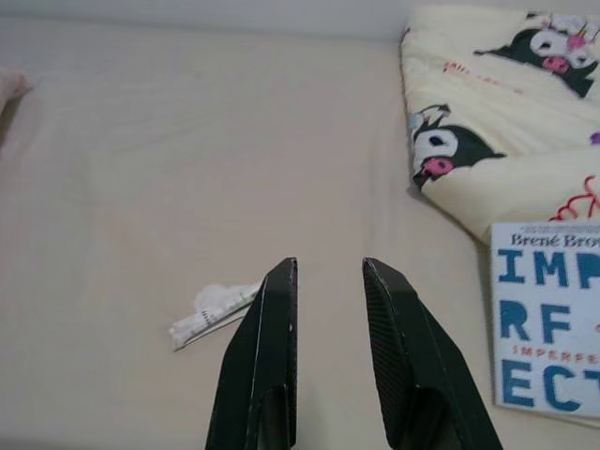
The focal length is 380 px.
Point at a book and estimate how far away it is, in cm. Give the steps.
Pixel: (548, 319)
Edges: (544, 222), (544, 413)
Size in the image = 413 - 222 = 191 px
Real size ≈ 19.8 cm
Depth = focal length * real size / size in the image = 380 * 19.8 / 191 = 39.4 cm
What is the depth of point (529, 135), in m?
0.56
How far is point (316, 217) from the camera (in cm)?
51.6
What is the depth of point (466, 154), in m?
0.52
